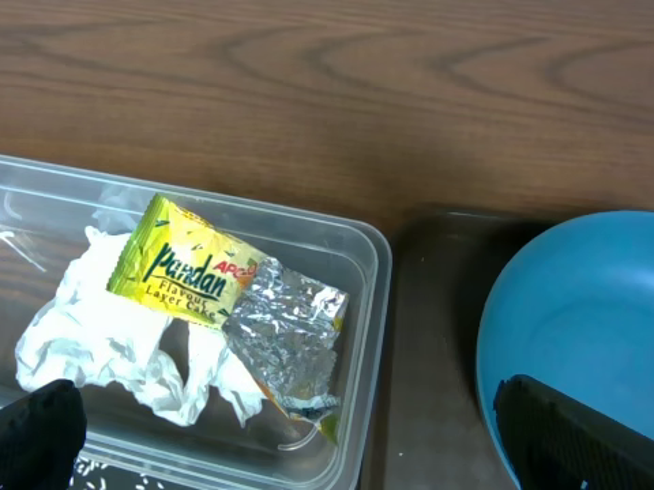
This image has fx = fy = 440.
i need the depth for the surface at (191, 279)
Approximately 0.236 meters.
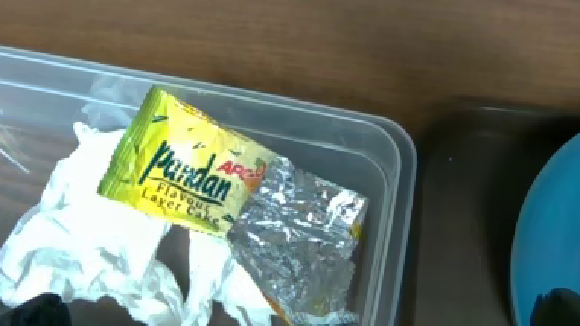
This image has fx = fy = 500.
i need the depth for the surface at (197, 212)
Approximately 0.242 meters.
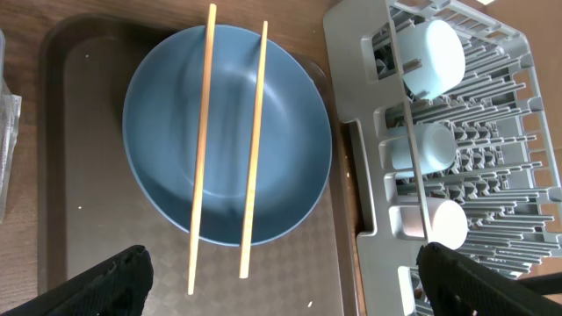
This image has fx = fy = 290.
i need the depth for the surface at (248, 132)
Approximately 0.314 meters.
